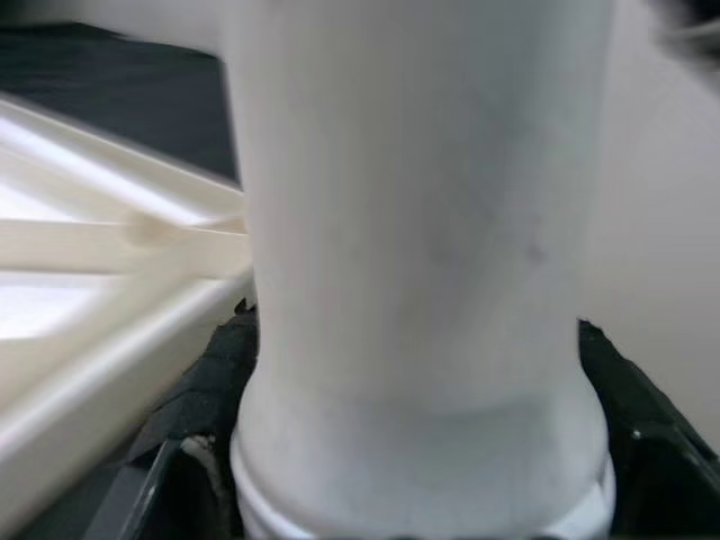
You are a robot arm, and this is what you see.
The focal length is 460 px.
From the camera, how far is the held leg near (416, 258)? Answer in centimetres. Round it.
6
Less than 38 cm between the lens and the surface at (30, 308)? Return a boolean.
True
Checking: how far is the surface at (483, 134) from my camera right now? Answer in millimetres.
51
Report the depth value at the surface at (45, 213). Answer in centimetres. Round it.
28
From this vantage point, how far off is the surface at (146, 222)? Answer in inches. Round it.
10
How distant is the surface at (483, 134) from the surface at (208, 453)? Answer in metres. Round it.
0.05
